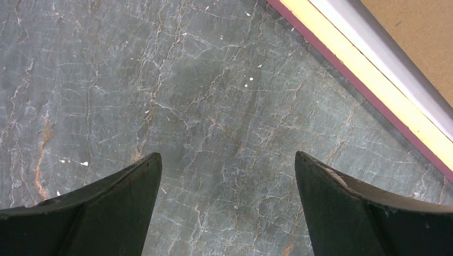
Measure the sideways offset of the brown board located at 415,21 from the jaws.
154 mm to the right
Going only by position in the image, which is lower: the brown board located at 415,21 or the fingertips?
the fingertips
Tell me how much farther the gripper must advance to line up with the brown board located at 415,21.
104 mm
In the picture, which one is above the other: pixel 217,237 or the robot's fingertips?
the robot's fingertips
